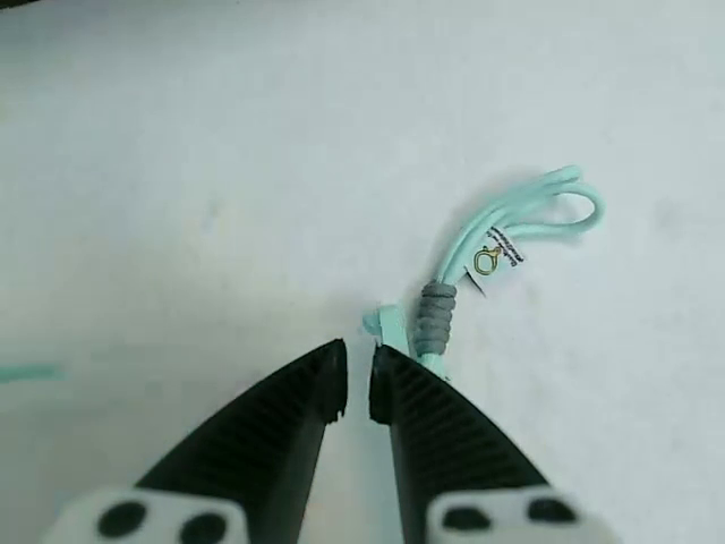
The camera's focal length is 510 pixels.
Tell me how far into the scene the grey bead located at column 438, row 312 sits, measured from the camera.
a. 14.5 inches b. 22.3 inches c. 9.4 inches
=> c. 9.4 inches
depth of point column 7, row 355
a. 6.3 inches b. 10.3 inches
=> b. 10.3 inches
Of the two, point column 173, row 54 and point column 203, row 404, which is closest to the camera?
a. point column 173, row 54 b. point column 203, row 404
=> b. point column 203, row 404
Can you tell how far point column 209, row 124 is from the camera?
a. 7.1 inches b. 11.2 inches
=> b. 11.2 inches
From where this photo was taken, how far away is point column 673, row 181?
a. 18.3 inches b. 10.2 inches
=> b. 10.2 inches
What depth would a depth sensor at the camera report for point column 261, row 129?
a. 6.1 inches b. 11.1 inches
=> b. 11.1 inches
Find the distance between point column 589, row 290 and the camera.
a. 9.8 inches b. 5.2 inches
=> a. 9.8 inches
